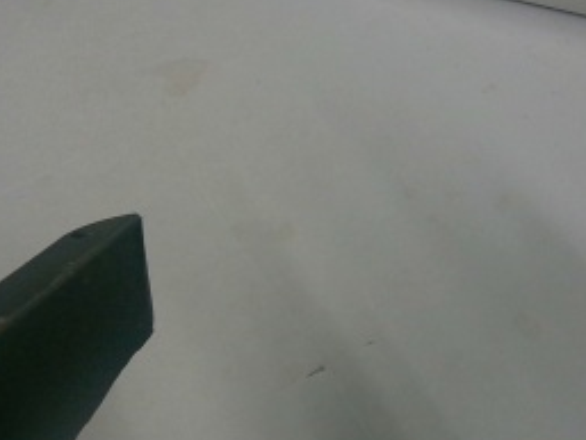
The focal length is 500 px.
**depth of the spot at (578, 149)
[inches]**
7.2 inches.

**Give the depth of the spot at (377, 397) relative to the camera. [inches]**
6.0 inches.

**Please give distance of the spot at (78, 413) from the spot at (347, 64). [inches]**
6.8 inches.

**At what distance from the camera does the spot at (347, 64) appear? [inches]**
8.3 inches.

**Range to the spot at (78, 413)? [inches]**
3.0 inches.

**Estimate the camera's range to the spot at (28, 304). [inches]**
2.6 inches.

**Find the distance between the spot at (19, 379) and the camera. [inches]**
2.6 inches.

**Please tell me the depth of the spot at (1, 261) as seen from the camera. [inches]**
7.4 inches.

